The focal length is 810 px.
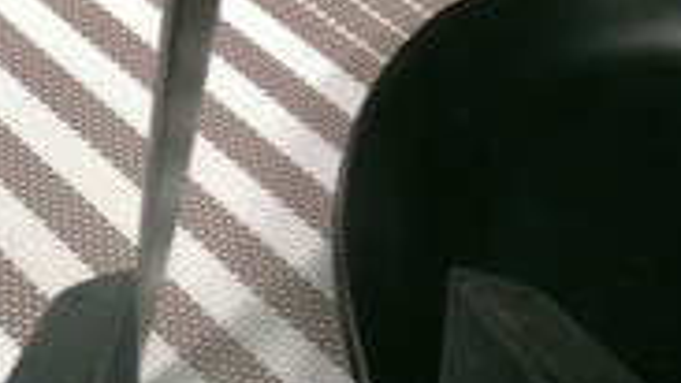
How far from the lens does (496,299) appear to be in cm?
9.4

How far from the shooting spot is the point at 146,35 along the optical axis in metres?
0.214

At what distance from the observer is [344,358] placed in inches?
6.70

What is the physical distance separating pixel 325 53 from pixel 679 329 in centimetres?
11.0

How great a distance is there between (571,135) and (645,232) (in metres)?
0.029

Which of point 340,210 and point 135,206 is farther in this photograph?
point 135,206

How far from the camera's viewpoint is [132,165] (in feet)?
0.613

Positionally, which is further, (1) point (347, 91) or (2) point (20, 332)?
(1) point (347, 91)

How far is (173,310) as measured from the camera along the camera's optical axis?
16.6cm

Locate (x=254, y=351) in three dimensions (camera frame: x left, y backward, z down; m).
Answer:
(0.018, -0.166, 0.033)

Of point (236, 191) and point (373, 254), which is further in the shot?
point (236, 191)

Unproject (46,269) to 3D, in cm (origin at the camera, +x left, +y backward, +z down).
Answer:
(6.3, -16.5, 1.6)

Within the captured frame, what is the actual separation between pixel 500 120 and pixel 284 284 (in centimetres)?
6.8

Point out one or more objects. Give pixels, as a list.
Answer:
- spoon handle (184, 46)

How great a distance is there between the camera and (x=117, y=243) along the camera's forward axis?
0.173 m

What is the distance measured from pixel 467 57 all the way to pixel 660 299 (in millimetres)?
71

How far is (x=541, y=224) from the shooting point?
7.64 inches

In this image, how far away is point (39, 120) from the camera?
0.188m
